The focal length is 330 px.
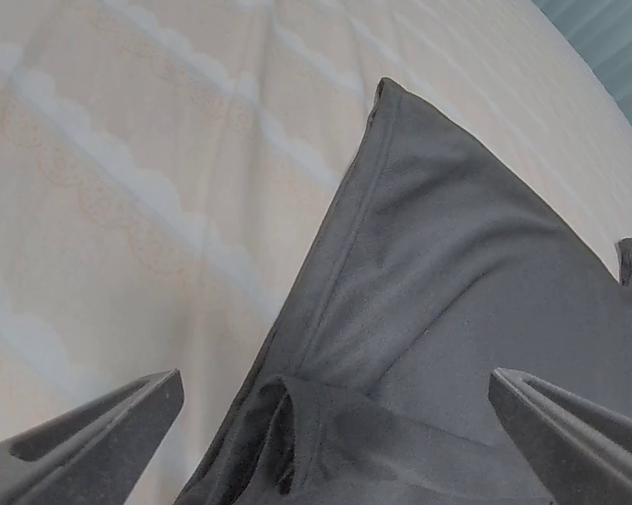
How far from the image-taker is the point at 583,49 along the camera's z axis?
1019mm

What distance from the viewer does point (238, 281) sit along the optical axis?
0.469 feet

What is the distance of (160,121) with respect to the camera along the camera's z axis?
0.482 ft

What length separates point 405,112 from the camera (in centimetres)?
21.9

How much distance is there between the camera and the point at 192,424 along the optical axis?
0.120 meters

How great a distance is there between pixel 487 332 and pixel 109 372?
0.199 metres

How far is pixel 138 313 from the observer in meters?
0.123

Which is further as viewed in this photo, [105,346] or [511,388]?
[105,346]

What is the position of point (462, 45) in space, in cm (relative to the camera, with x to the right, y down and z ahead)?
(17.4, -24.3, 33.1)

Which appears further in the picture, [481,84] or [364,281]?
[481,84]

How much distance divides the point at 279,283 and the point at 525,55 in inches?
23.47

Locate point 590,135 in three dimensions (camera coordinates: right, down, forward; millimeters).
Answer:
(514, -208, 486)

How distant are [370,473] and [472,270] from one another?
0.132 metres

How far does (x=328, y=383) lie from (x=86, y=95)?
0.573ft

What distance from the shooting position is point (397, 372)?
15.8 centimetres

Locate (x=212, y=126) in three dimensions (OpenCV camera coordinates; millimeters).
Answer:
(-53, -63, 159)

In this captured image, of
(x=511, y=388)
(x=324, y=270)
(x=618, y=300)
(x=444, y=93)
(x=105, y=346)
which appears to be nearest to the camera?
(x=511, y=388)

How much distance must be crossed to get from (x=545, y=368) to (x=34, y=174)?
0.324m

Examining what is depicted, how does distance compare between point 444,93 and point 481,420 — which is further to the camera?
point 444,93

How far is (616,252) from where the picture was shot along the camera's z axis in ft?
1.188

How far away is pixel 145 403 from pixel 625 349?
45.7cm

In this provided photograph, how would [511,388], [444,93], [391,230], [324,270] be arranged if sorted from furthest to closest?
[444,93] → [391,230] → [324,270] → [511,388]

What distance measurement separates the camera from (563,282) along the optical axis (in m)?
0.255
